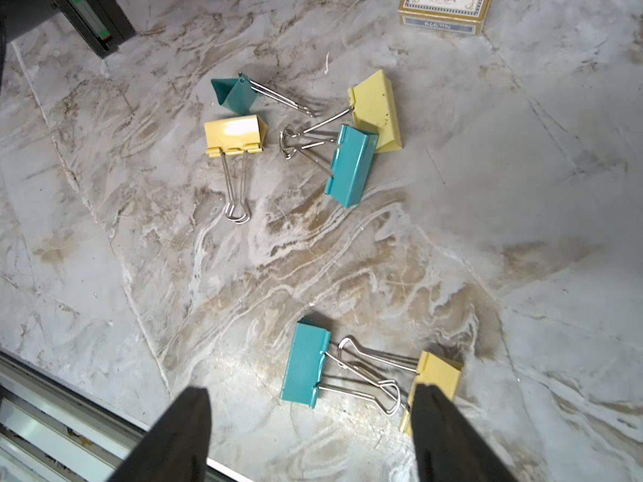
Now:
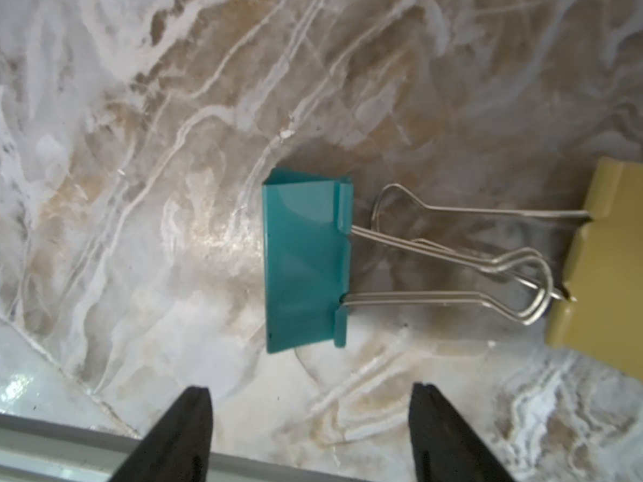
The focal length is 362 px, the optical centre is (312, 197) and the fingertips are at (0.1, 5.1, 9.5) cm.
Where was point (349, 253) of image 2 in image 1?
[323, 363]
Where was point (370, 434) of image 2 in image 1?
[317, 476]
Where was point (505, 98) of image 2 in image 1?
[395, 315]
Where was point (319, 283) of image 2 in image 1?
[308, 373]
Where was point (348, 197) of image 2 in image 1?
[328, 338]
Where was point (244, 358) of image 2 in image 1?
[265, 410]
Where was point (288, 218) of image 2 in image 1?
[302, 340]
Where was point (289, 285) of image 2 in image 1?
[296, 370]
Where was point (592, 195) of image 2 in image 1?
[417, 362]
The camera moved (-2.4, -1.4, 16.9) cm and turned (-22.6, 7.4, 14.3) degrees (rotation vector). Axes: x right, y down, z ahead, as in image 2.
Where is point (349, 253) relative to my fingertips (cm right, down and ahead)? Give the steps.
In image 1: (323, 363)
Lens distortion: small, but non-square pixels can throw off triangulation
Depth by eye ~ 10.7 cm
Right of the camera ~ 1.1 cm
Down from the camera ~ 1.5 cm
Offset = (right, down, depth) - fingertips = (1.1, 1.5, 10.7) - (0.1, 5.1, 9.5) = (1.0, -3.6, 1.2) cm
Would closing now pinch that exact spot? no
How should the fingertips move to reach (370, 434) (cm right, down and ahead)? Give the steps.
In image 1: (317, 476)
Lens distortion: small, but non-square pixels can throw off triangulation
Depth by eye ~ 13.8 cm
Right of the camera ~ 2.2 cm
Down from the camera ~ 8.4 cm
Offset = (right, down, depth) - fingertips = (2.2, 8.4, 13.8) - (0.1, 5.1, 9.5) = (2.1, 3.3, 4.3) cm
Would closing now pinch that exact spot? no
